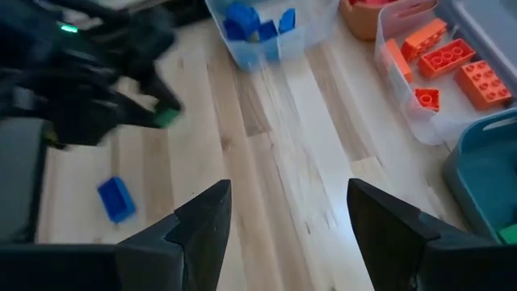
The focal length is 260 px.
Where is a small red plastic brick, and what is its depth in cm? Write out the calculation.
Location: (426, 94)
Endpoints: (418, 100), (439, 100)
Apparent span = 439 - 418 = 21 px
True span ~ 2.9 cm
Distance = focal length * true span / apparent span = 260 * 2.9 / 21 = 35.9 cm
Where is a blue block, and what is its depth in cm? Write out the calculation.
Location: (119, 205)
Endpoints: (107, 180), (125, 218)
Apparent span = sqrt((125 - 107)**2 + (218 - 180)**2) = 42 px
True span ~ 6.5 cm
Distance = focal length * true span / apparent span = 260 * 6.5 / 42 = 40.2 cm
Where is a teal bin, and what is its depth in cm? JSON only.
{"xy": [480, 166], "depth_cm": 33.1}
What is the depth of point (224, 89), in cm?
45.7
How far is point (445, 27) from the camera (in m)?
0.39
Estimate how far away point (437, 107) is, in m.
0.35
